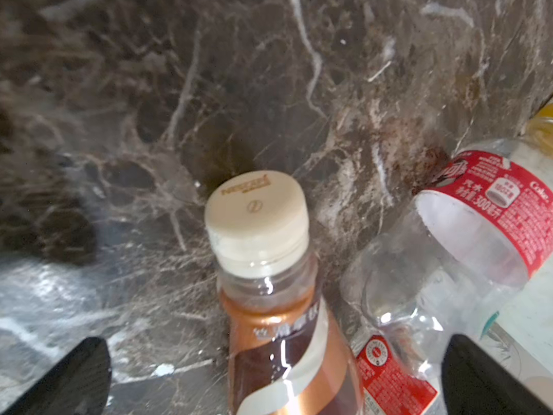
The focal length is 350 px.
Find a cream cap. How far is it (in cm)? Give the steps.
Position in the image: (257, 205)
Opposite edges: (248, 172), (266, 277)
Span in pixels = √((266 − 248)² + (277 − 172)²) = 107 px
Physical span ≈ 3.2 cm
Depth = focal length × physical span / span in pixels = 350 × 3.2 / 107 = 10.5 cm
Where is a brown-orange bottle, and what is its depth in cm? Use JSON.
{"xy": [295, 392], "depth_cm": 11.8}
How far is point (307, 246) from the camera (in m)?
0.11
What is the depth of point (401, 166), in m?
0.18
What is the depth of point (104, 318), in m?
0.12
